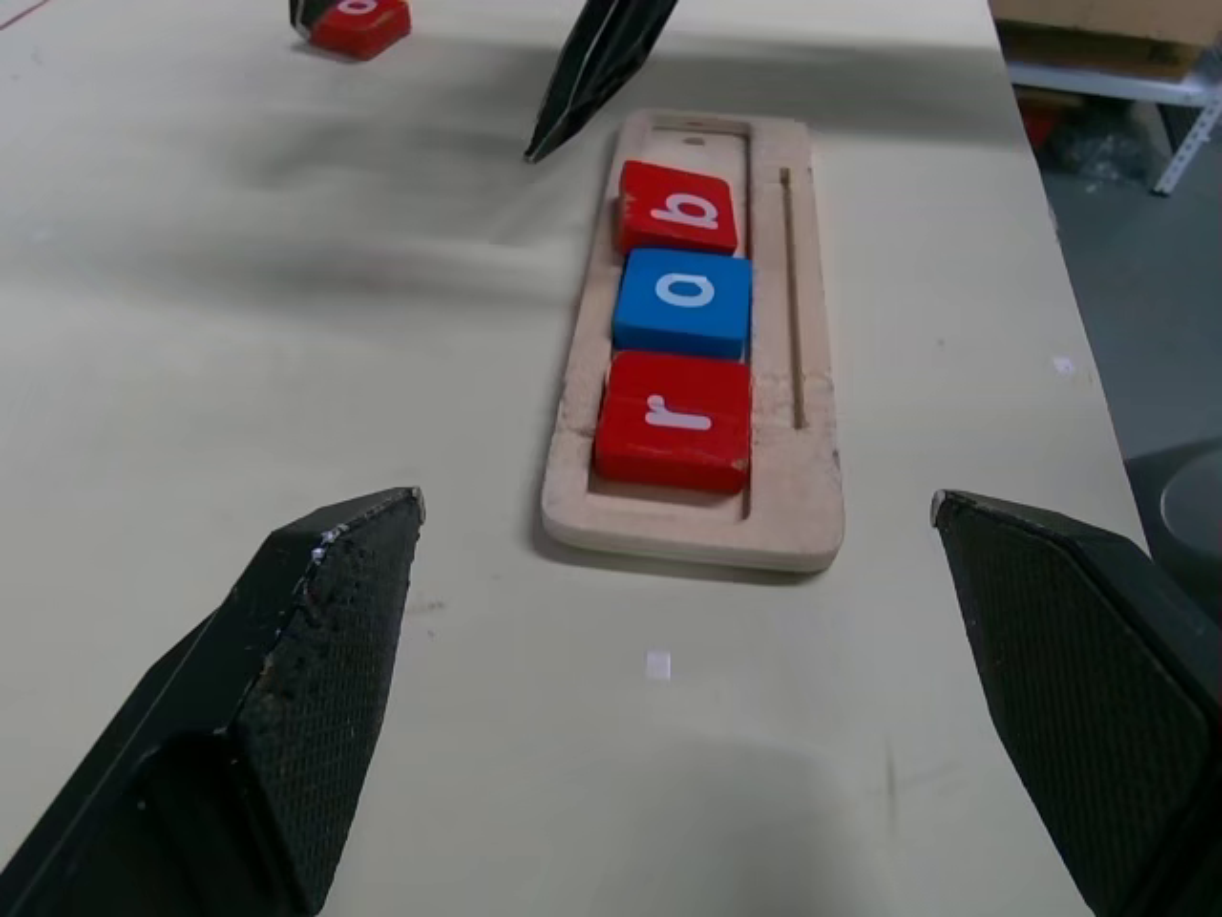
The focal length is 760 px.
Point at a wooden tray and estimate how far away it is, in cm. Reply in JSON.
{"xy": [783, 524], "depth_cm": 15.7}
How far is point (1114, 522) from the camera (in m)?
0.17
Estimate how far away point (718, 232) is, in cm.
20.6
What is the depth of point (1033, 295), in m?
0.21
